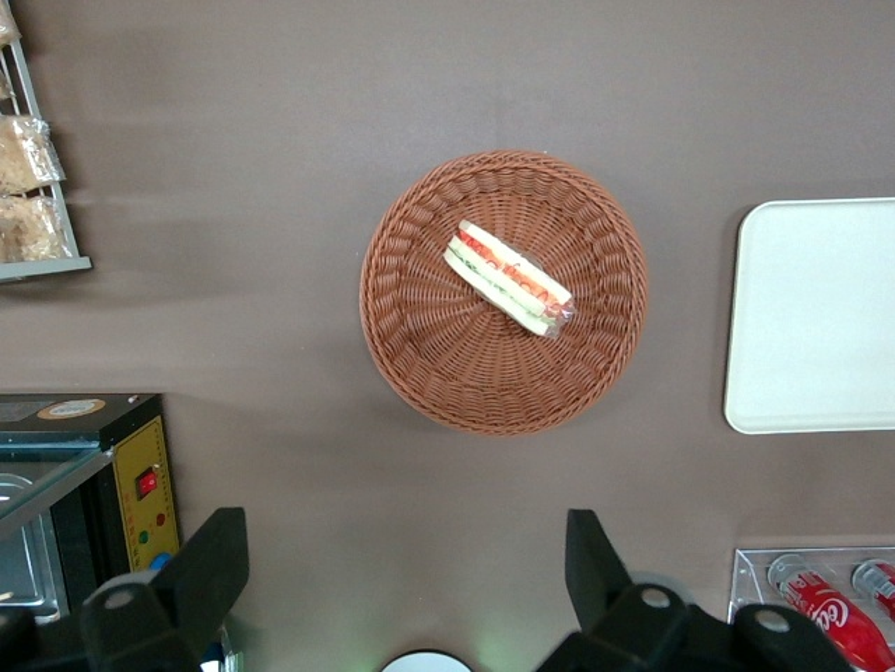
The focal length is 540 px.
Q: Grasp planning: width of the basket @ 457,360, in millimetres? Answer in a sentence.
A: Side to side, the width of the basket @ 457,360 is about 288 millimetres.
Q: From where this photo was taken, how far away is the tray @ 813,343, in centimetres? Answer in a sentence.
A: The tray @ 813,343 sits 61.6 centimetres from the camera.
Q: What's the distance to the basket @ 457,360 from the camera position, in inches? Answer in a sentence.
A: The distance between the lens and the basket @ 457,360 is 24.0 inches.
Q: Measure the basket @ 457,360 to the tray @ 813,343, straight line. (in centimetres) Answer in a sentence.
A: The segment joining the basket @ 457,360 and the tray @ 813,343 has a length of 40.6 centimetres.
